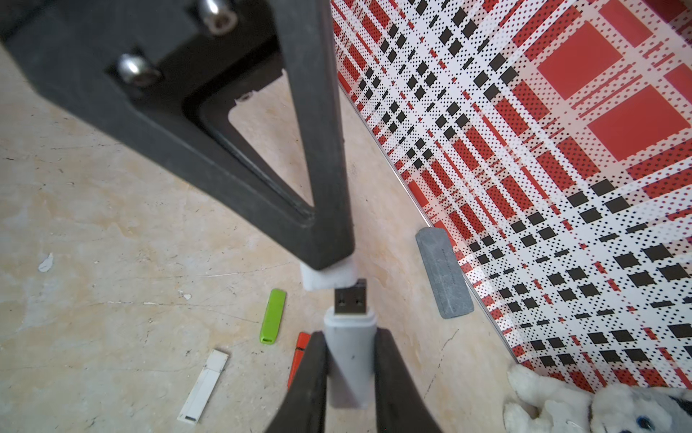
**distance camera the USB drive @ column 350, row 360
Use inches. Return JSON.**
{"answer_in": 3.5}

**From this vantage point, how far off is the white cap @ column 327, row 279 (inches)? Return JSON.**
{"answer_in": 3.3}

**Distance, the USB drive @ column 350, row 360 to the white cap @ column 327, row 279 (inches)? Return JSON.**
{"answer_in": 1.2}

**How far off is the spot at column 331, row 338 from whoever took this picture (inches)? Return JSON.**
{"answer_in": 3.5}

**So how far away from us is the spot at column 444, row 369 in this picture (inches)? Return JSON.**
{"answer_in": 15.6}

